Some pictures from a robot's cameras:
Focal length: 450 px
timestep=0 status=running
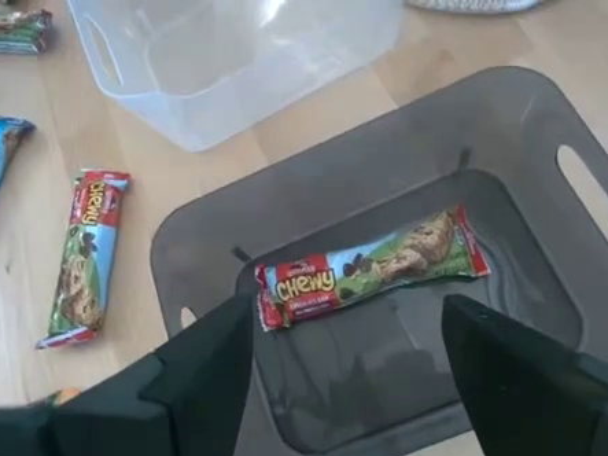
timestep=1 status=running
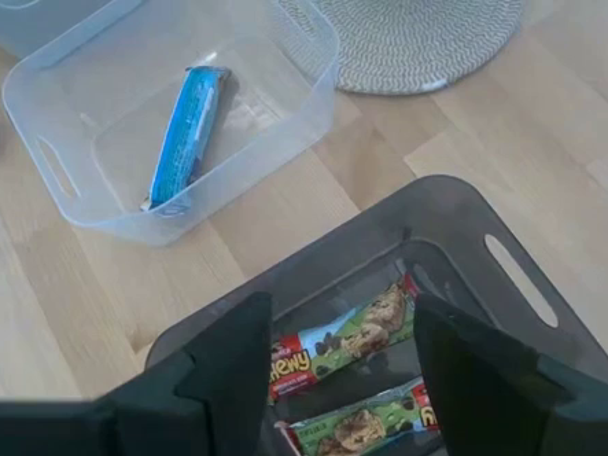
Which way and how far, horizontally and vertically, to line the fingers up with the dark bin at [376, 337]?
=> 37 millimeters right, then 91 millimeters down
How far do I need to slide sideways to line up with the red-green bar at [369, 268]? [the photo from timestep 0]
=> 28 millimeters right
